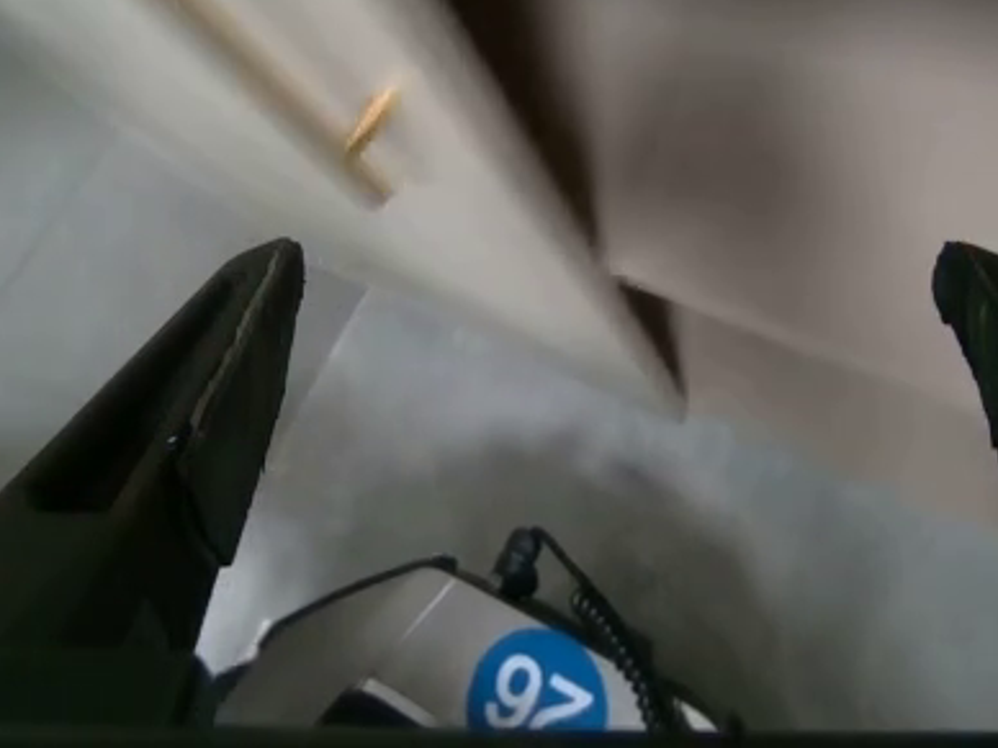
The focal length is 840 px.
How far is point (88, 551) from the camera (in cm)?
7.8
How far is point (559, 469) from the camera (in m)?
0.84
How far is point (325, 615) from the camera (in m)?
0.64
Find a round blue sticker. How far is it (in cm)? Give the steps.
Pixel: (533, 687)
Opposite edges: (474, 678), (600, 678)
Span in the image = 600 - 474 = 126 px
Actual span ≈ 9.1 cm
Depth = focal length * actual span / span in the image = 840 * 9.1 / 126 = 60.7 cm
